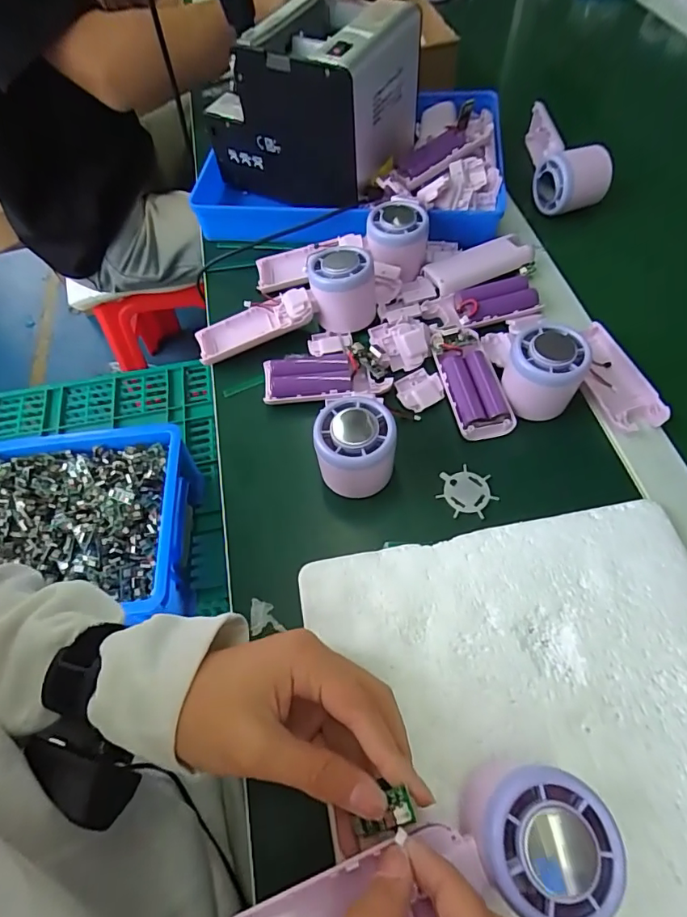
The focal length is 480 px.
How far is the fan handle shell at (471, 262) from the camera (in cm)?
45.4
